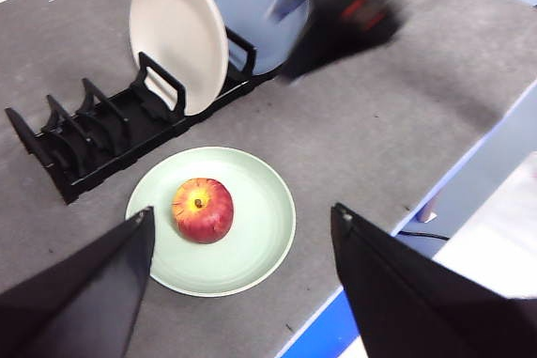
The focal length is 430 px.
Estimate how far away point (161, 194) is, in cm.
54.7
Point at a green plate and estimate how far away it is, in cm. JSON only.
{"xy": [229, 266], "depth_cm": 49.0}
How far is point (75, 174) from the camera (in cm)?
54.5
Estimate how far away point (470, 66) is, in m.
0.746
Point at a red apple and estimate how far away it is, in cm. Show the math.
Position in the image: (202, 203)
Opposite edges: (202, 178), (202, 242)
Apparent size = 242 - 178 = 64 px
True size ~ 7.3 cm
Distance = focal length * true size / apparent size = 430 * 7.3 / 64 = 49.0 cm
